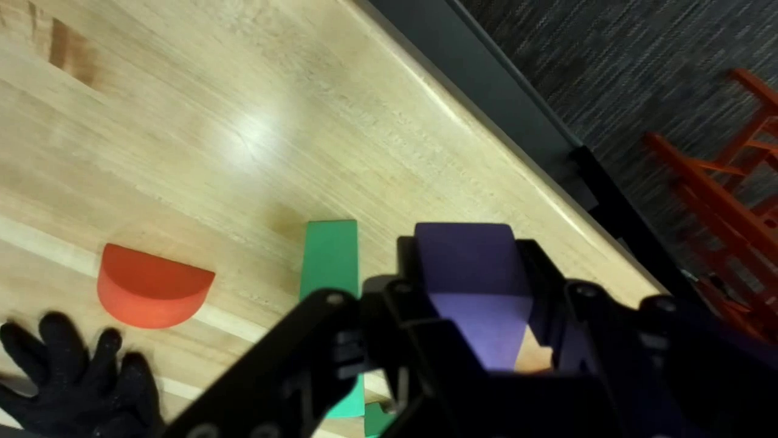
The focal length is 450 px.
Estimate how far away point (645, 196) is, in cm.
173.6
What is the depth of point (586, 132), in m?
1.51
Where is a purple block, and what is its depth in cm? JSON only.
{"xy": [480, 322], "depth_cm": 15.1}
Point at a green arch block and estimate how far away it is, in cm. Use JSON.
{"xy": [330, 258], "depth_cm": 29.8}
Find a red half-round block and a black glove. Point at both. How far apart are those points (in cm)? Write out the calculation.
Red half-round block: at (154, 292), depth ≈ 32.0 cm
Black glove: at (79, 376), depth ≈ 40.7 cm
Offset across the image ≈ 14.6 cm
Depth offset = 40.7 - 32.0 = 8.7 cm
Total distance = √(offset across the image² + depth offset²) = √(14.6² + 8.7²) = 17.0 cm
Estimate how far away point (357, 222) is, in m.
0.33
